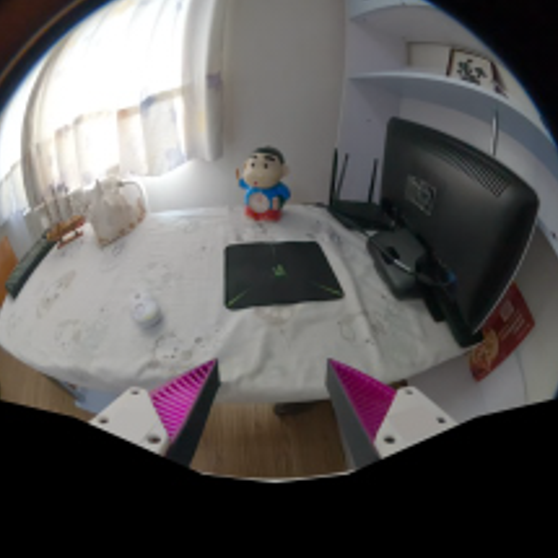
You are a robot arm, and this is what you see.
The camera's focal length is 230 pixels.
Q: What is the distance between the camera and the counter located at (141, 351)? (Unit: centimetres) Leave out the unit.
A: 33.9
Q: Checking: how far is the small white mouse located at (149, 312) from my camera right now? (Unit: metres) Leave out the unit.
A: 0.375
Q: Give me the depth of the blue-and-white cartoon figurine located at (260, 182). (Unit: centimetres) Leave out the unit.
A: 57.0
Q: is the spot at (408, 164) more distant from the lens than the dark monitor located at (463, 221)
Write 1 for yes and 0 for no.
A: 1
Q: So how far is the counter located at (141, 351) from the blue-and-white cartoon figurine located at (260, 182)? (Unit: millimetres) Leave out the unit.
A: 494
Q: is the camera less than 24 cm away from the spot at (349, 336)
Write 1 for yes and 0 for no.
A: 0
